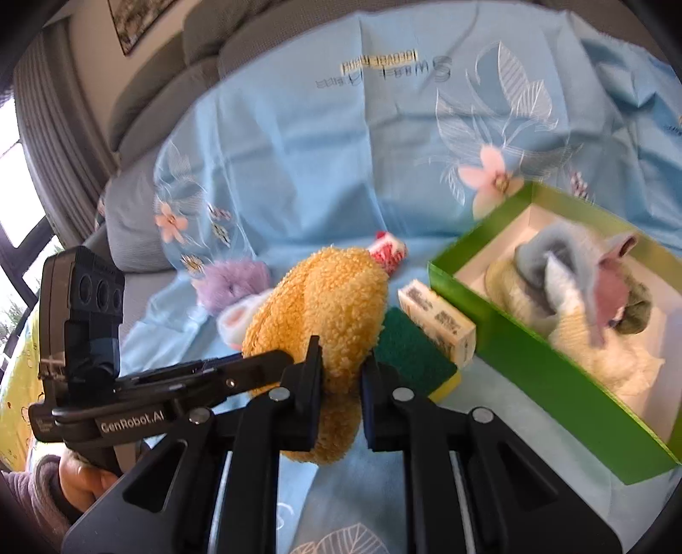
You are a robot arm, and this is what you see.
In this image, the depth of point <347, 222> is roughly 35.8cm.
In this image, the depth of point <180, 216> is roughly 46.6cm.
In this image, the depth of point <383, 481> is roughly 14.8cm.
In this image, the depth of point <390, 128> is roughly 26.5cm.
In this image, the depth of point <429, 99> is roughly 23.6cm.
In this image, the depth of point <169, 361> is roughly 32.3cm.
